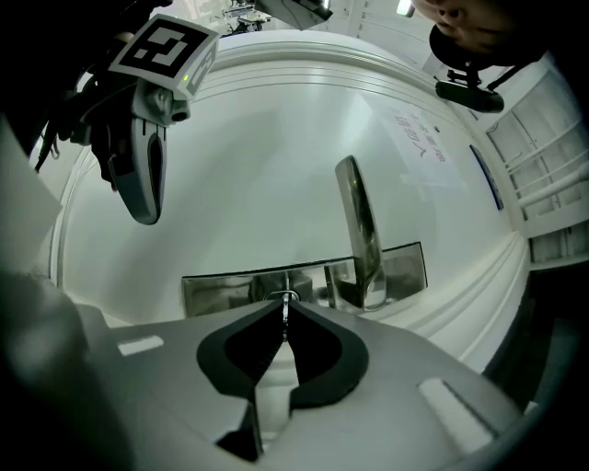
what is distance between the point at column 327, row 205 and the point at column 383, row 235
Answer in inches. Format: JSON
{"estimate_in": 3.5}

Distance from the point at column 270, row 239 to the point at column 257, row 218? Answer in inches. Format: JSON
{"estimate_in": 1.3}

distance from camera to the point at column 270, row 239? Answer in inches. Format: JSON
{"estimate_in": 6.6}

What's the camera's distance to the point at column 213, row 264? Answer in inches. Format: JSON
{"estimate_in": 6.3}

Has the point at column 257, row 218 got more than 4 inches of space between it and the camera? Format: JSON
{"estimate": true}

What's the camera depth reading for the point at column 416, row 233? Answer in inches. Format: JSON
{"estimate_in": 6.8}

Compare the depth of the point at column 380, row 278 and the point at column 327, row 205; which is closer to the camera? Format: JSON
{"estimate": "point at column 380, row 278"}

